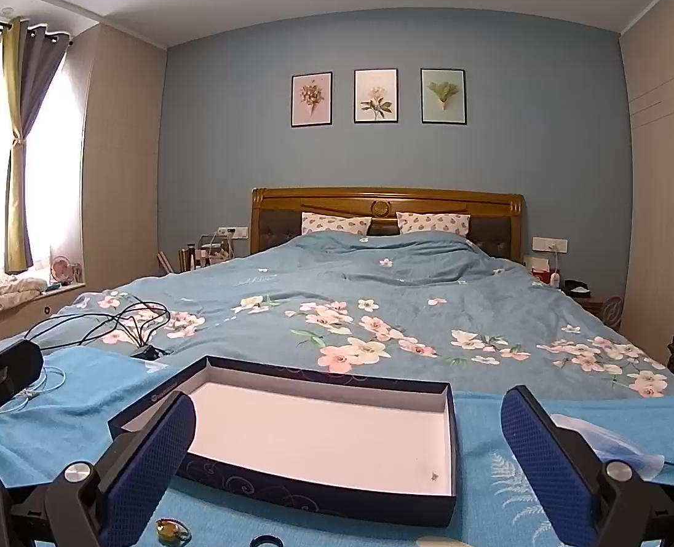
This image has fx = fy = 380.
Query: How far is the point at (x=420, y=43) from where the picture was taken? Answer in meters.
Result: 2.21
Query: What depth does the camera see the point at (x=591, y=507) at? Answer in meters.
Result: 0.05
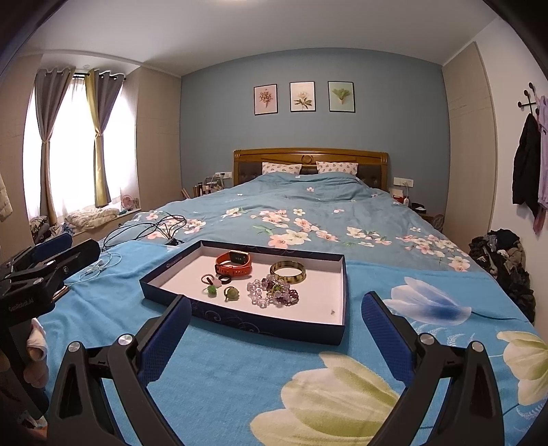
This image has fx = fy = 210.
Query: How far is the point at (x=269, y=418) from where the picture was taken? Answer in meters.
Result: 0.13
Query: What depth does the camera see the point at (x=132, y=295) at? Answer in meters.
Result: 0.28
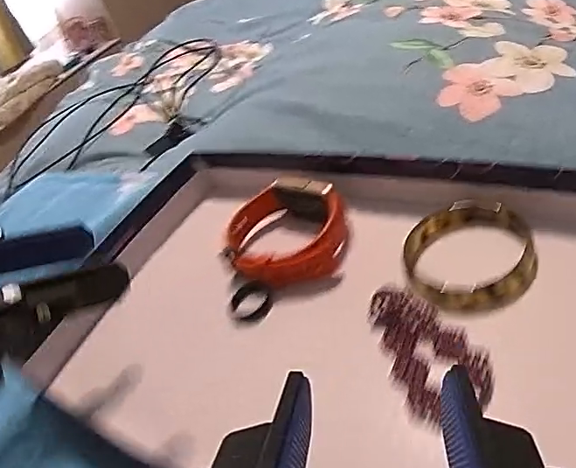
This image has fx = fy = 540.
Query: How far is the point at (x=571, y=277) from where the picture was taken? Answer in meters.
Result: 0.21
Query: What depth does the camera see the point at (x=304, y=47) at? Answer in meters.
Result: 0.66
